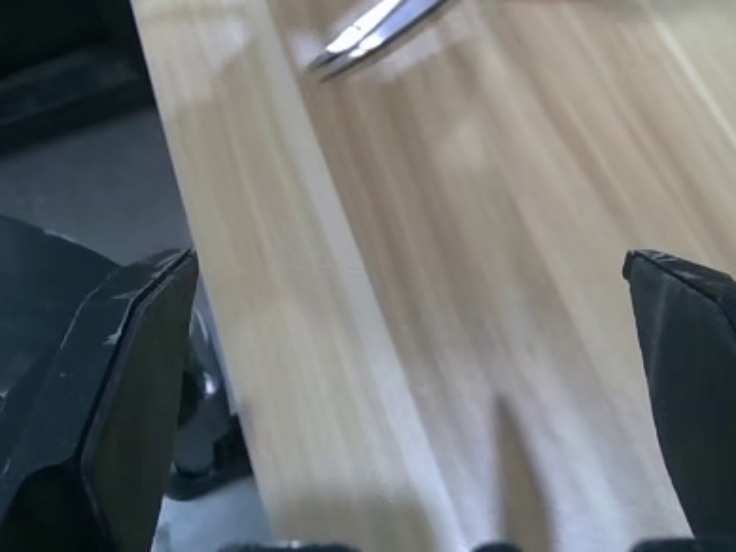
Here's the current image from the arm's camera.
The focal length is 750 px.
In the comparison between the surface at (127, 443) and the surface at (250, 275), the closer to the camera is the surface at (127, 443).
The camera is separated from the surface at (640, 27) by 11.1 inches.
Looking at the surface at (615, 456) and the surface at (354, 2), what sits nearer the lens is the surface at (615, 456).
Along the camera's viewing axis, the surface at (625, 293) is 9.5 inches out.
